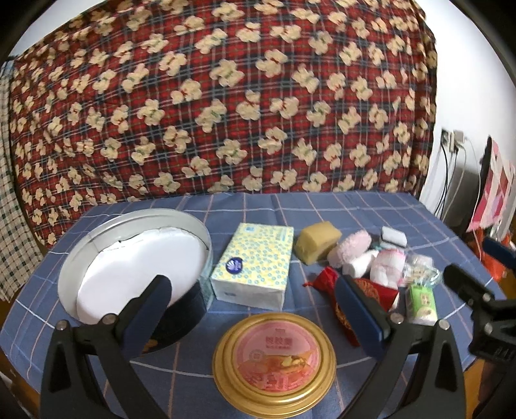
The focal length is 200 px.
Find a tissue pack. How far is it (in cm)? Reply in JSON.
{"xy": [254, 264], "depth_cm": 24.5}
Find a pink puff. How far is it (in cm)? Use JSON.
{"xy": [349, 248], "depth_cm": 26.3}
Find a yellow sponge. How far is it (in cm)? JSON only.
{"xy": [317, 245], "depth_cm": 28.2}
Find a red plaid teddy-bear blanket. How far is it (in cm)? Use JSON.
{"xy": [225, 96], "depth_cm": 39.8}
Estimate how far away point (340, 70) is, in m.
0.379
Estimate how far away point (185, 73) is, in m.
0.353
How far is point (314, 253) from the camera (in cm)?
29.4
